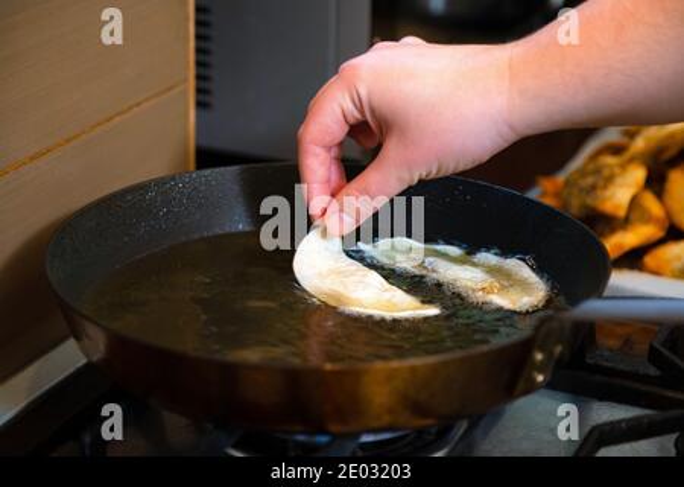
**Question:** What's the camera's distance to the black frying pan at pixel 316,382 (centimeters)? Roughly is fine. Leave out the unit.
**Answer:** 73

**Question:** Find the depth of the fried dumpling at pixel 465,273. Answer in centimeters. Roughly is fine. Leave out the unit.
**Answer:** 91

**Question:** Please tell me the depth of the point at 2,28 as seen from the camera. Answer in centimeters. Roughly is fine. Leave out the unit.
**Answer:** 84

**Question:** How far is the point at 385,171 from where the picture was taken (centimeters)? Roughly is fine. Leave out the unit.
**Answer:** 87

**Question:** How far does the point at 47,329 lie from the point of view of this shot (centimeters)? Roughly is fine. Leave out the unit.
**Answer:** 93

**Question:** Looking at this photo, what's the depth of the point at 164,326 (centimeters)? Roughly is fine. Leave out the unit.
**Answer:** 84

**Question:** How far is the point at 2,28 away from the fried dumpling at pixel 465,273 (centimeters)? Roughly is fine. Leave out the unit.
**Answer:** 28

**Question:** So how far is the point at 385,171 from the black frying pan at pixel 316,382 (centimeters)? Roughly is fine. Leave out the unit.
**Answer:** 18

